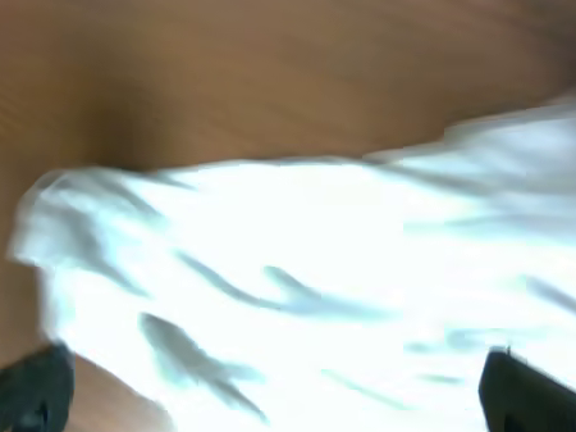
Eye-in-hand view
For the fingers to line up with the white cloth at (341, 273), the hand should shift 4 cm to the right.
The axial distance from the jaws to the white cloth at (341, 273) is 18 cm.
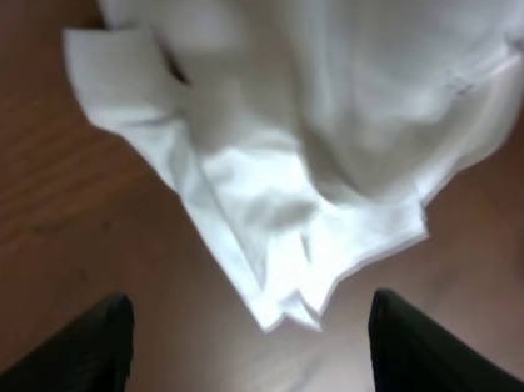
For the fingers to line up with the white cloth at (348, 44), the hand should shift 7 cm to the right.
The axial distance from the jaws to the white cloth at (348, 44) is 22 cm.
